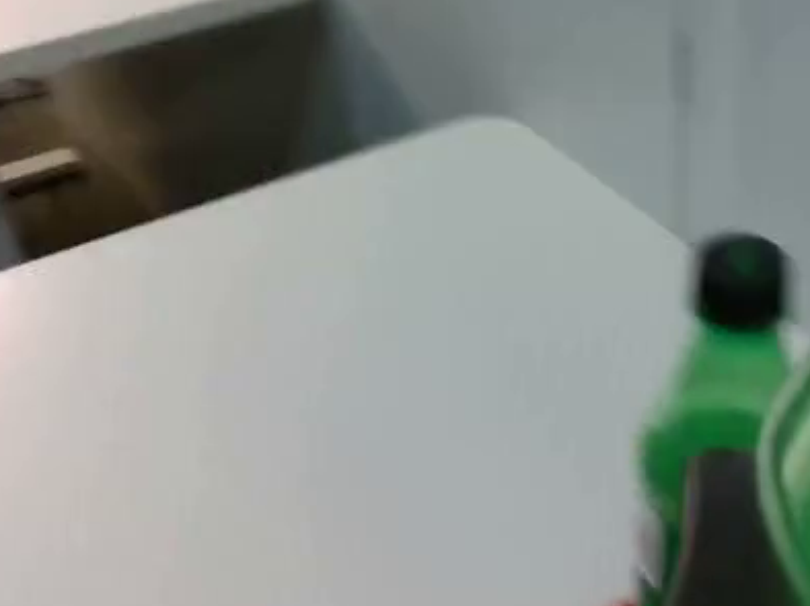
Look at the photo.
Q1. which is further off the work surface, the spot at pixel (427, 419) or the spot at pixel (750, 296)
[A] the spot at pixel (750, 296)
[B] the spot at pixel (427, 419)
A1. [A] the spot at pixel (750, 296)

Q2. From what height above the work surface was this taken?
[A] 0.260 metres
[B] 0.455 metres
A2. [B] 0.455 metres

